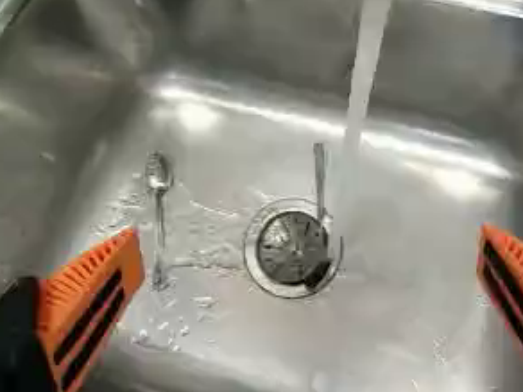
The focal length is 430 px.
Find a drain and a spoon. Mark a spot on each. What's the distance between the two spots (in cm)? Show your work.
Drain: at (283, 246), depth ≈ 49.9 cm
Spoon: at (156, 174), depth ≈ 51.4 cm
Gap in the image plane ≈ 17.5 cm
Depth gap = 51.4 - 49.9 = 1.5 cm
Total distance = sqrt(gap in the image plane^2 + depth gap^2) = sqrt(17.5^2 + 1.5^2) = 17.6 cm
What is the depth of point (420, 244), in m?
0.485
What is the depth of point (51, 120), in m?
0.420
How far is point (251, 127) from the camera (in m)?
0.535
